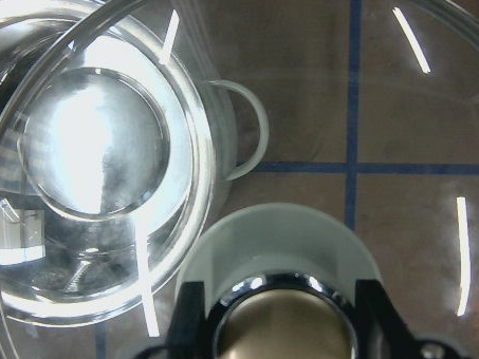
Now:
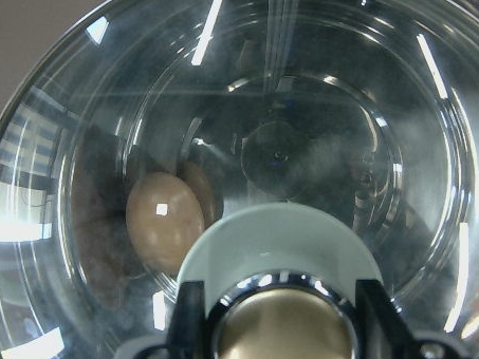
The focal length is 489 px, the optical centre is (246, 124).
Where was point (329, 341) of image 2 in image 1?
moved
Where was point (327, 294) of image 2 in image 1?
moved
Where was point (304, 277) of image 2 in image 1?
moved
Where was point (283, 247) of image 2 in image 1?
moved
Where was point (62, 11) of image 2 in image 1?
out of view
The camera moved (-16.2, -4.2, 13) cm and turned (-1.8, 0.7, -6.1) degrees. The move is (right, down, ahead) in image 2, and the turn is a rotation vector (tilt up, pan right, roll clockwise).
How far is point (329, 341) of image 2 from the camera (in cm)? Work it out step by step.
Same point in image 1: it moved, so can't triangulate
Depth ≈ 13.7 cm
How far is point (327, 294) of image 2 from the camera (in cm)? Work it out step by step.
Same point in image 1: it moved, so can't triangulate
Depth ≈ 14.0 cm
